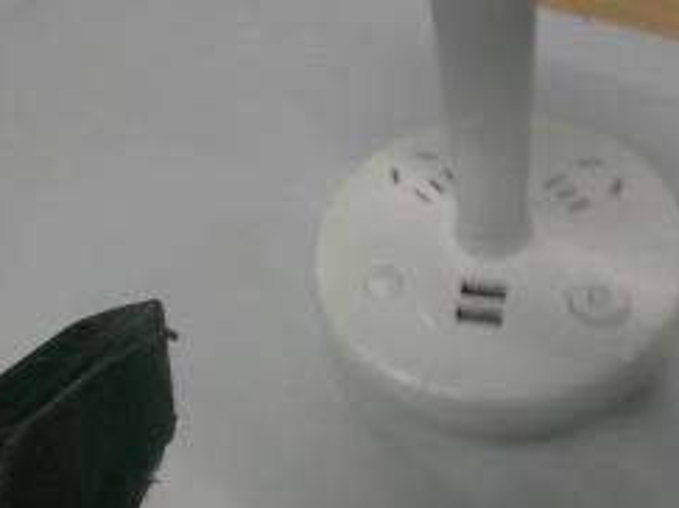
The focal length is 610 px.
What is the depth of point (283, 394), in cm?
20.0
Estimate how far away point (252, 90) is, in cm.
30.1
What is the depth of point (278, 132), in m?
0.280
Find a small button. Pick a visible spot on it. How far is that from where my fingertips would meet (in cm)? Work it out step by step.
Where the fingertips would meet: at (452, 325), depth ≈ 11.2 cm
Small button: at (599, 300), depth ≈ 16.8 cm
Ahead = object depth - fingertip depth = 16.8 - 11.2 = 5.6 cm
Right of the fingertips ≈ 4.5 cm
Down from the fingertips ≈ -0.4 cm
Total distance = √(ahead² + right² + down²) = √(5.6² + 4.5² + (-0.4)²) = 7.2 cm
